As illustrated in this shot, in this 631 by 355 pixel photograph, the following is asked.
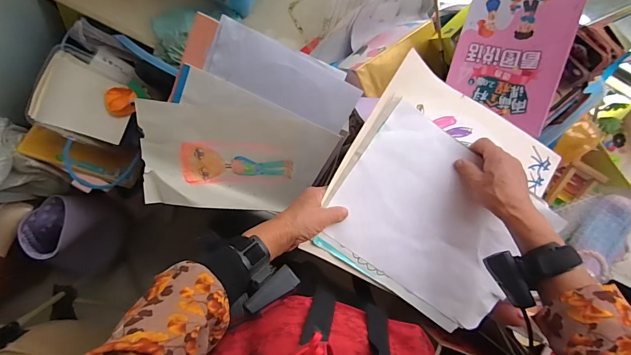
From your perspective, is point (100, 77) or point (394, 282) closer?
point (394, 282)

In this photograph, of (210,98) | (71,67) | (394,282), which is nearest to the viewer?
(394,282)

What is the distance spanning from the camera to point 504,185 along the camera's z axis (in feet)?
1.518

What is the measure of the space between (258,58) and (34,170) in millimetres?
609

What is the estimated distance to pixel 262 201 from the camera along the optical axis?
687mm

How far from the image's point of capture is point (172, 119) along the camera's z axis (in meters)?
0.604

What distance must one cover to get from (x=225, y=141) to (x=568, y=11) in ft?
2.056

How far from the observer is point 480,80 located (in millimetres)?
665

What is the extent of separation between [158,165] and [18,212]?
0.500 m

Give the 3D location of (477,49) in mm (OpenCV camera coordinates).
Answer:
(301, -237, 651)

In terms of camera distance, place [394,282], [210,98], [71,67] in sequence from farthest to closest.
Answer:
[71,67] > [210,98] > [394,282]

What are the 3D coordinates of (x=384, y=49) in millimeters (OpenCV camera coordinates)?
(135, -251, 692)

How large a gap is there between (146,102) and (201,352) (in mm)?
418

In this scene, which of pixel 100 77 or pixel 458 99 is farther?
pixel 100 77

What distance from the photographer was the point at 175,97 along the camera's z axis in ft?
1.924

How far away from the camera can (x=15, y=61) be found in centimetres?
75.4

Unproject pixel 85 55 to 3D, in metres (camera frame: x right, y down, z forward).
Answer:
(-0.466, -0.248, 0.711)

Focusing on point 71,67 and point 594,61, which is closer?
point 594,61

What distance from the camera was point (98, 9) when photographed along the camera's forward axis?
81.3 centimetres

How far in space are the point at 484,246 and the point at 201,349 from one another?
42.4cm

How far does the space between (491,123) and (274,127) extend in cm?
35.3

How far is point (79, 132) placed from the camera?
0.704 metres

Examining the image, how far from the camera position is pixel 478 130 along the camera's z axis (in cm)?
54.5
